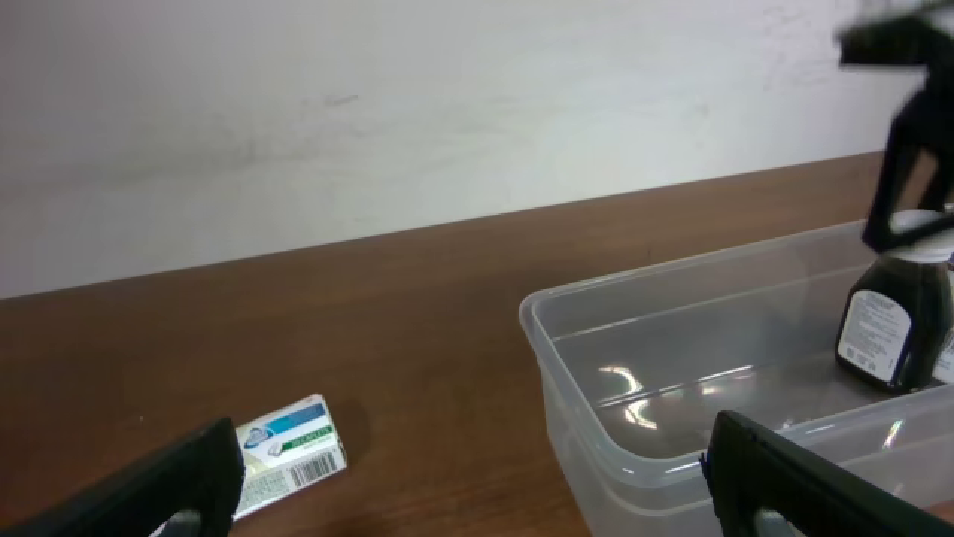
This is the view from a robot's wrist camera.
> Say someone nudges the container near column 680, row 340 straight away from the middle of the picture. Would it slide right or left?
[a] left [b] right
b
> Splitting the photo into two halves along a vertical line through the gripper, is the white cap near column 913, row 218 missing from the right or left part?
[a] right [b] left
b
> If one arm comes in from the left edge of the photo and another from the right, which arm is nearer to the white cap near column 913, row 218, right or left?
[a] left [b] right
b
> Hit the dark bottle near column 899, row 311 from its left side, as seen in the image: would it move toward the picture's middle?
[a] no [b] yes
a
